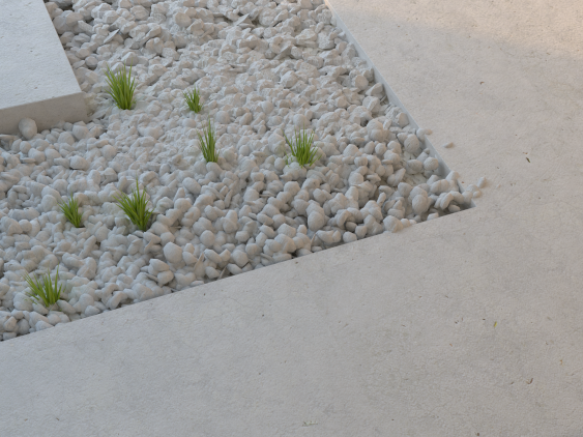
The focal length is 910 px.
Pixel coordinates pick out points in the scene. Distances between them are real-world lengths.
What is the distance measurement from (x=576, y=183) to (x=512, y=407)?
0.77 m

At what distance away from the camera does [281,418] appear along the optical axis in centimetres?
190

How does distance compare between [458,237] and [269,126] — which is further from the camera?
[269,126]

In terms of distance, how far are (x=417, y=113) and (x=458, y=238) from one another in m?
0.49

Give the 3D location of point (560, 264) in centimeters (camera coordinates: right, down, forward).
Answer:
(66, 11, 222)

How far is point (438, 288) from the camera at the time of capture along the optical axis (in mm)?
2159

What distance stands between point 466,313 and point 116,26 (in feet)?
4.68

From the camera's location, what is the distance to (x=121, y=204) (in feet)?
7.48

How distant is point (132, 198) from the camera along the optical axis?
2.36 m

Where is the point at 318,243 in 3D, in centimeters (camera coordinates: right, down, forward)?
(7, 6, 232)

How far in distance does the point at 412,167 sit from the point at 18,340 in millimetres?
1109

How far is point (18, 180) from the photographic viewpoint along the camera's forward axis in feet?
7.95

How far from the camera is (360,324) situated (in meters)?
2.08

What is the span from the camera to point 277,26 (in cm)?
294

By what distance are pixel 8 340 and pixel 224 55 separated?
115cm

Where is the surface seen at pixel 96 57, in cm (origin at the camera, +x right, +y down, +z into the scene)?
(-56, -46, 281)

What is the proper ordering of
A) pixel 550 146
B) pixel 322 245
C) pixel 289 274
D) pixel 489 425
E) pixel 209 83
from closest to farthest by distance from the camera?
pixel 489 425
pixel 289 274
pixel 322 245
pixel 550 146
pixel 209 83

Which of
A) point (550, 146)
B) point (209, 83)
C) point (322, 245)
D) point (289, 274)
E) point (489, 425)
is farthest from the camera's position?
point (209, 83)

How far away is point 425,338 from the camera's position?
2.05 m

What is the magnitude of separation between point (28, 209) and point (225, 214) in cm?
48

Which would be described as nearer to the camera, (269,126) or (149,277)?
(149,277)

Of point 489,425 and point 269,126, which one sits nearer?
point 489,425

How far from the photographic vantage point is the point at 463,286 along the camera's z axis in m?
2.16
